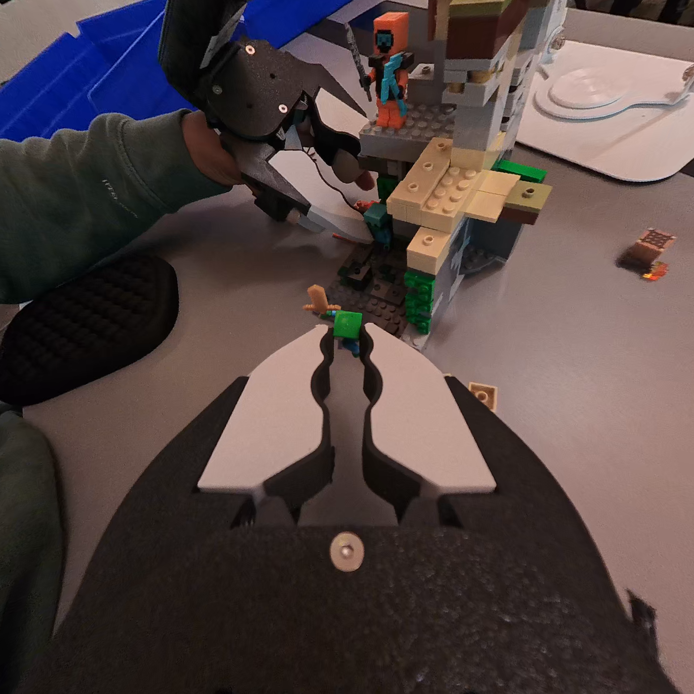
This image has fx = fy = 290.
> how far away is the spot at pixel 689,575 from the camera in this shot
13.4 cm
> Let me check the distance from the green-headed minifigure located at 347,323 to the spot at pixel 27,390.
31.3 cm
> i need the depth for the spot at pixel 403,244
24.5 cm
